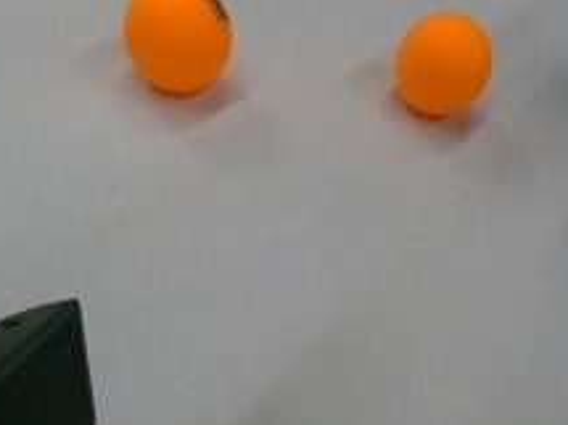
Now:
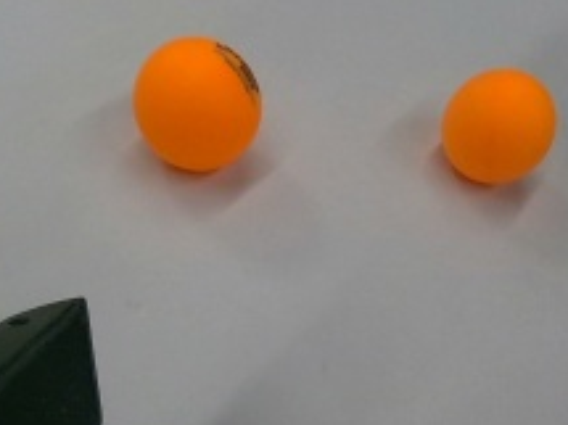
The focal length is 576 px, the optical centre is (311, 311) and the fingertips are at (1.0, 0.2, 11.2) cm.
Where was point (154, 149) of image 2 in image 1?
[141, 71]
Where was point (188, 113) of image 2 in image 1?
[167, 35]
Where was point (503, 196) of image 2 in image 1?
[450, 128]
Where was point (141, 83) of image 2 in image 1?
[129, 12]
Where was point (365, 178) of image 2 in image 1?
[326, 107]
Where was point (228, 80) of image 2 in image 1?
[201, 8]
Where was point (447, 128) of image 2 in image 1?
[399, 65]
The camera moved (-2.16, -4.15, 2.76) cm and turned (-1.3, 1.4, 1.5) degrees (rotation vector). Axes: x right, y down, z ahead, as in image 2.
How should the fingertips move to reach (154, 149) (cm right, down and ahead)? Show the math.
In image 1: (141, 71)
Lens distortion: small
Without the rotation = (141, 71) rotated by (1.3, -1.4, -1.5) degrees = (117, 58)
Shift in y = 58 - 149 = -91 px
Pixels from centre = 58 - 311 = -253 px
Depth = (focal length * move down - pixels from centre * move ahead) / shift = (576 * (-4.15) - (-253) * 2.76) / (-91) = (-2390.4 - (-698.28)) / (-91) = -1692.12 / (-91) = 18.6 cm
Right of the camera = (x - centre x) * depth / focal length = (154 - 311) * 18.6 / 576 = -5.1 cm
Down from the camera = (y - centre y) * depth / focal length = (149 - 311) * 18.6 / 576 = -5.2 cm
Offset = (right, down, depth) - fingertips = (-5.1, -5.2, 18.6) - (1.0, 0.2, 11.2) = (-6.1, -5.4, 7.4) cm
Between the fingers? no
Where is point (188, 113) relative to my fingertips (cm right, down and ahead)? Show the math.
In image 1: (167, 35)
Lens distortion: small
Without the rotation = (167, 35) rotated by (1.3, -1.4, -1.5) degrees = (143, 21)
Shift in y = 21 - 113 = -92 px
Pixels from centre = 21 - 311 = -290 px
Depth = (focal length * move down - pixels from centre * move ahead) / shift = (576 * (-4.15) - (-290) * 2.76) / (-92) = (-2390.4 - (-800.4)) / (-92) = -1590 / (-92) = 17.3 cm
Right of the camera = (x - centre x) * depth / focal length = (188 - 311) * 17.3 / 576 = -3.7 cm
Down from the camera = (y - centre y) * depth / focal length = (113 - 311) * 17.3 / 576 = -5.9 cm
Offset = (right, down, depth) - fingertips = (-3.7, -5.9, 17.3) - (1.0, 0.2, 11.2) = (-4.7, -6.1, 6.1) cm
Between the fingers? no
